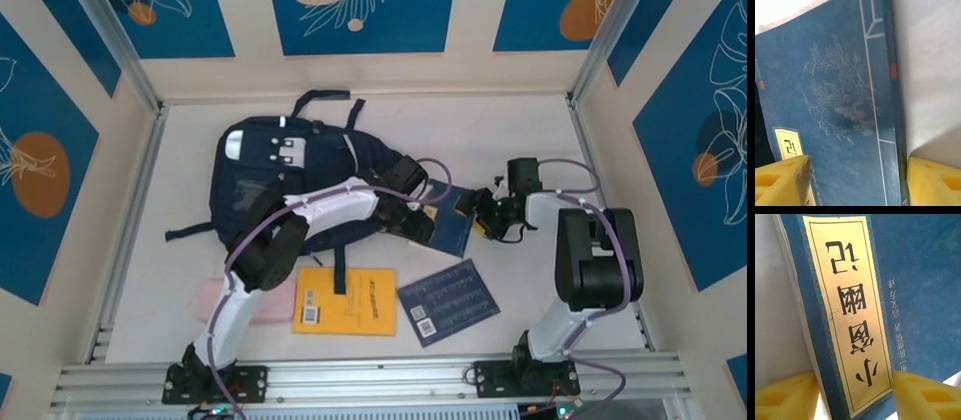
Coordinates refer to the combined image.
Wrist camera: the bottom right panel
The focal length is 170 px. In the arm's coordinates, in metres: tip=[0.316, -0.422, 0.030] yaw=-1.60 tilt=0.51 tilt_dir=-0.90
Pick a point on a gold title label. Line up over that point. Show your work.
Gold title label: at (843, 321)
Going straight down, the gripper lands at: (855, 379)
Error right in the image ≈ -0.010 m
Error up in the image ≈ 0.035 m
Image right, in the arm's axes = (cos(yaw), sin(yaw)) = (cos(-1.60), sin(-1.60)) = (-0.029, -1.000)
Image up, in the arm's axes = (-sin(yaw), cos(yaw)) = (1.000, -0.029)
Move = error right × image right + error up × image up = -0.010 × (-0.029, -1.000) + 0.035 × (1.000, -0.029) = (0.035, 0.009) m
Goal = tip + move = (0.316, -0.422) + (0.035, 0.009) = (0.351, -0.413) m
Distance to move = √(0.035² + 0.009²) = 0.036 m
Lined up to begin with (within 0.02 m)? 0.036 ≥ 0.02, so no
